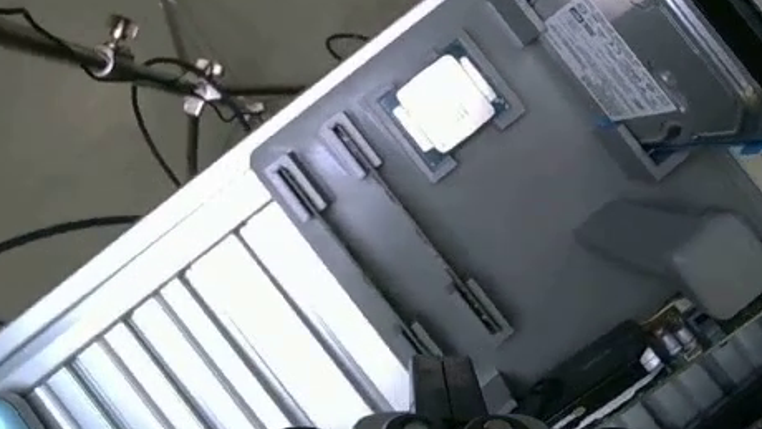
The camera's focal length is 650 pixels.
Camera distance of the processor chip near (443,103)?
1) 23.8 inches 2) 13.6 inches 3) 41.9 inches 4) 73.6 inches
2
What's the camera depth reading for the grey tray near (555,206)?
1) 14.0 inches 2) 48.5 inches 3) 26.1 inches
1
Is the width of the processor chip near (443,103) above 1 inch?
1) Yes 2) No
1
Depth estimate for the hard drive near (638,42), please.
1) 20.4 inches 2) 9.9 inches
2
